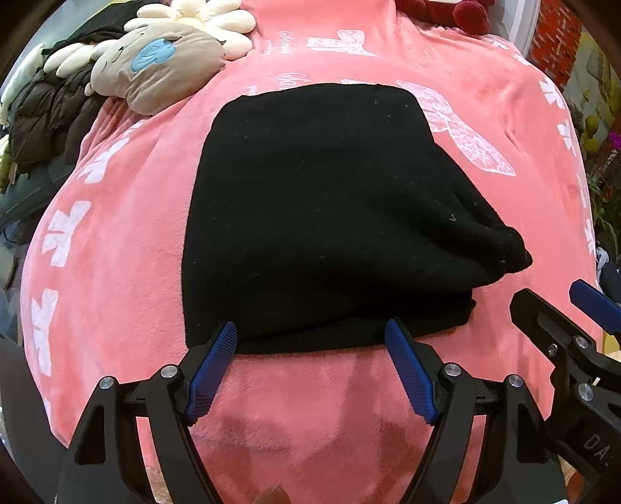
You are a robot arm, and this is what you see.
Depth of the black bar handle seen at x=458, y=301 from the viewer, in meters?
I can't see the black bar handle here.
Give the pixel coordinates of the pink blanket.
x=117, y=240
What depth does the camera see the folded black garment seen at x=322, y=217 at, in meters?
0.112 metres
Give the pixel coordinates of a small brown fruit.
This photo doesn't show any small brown fruit.
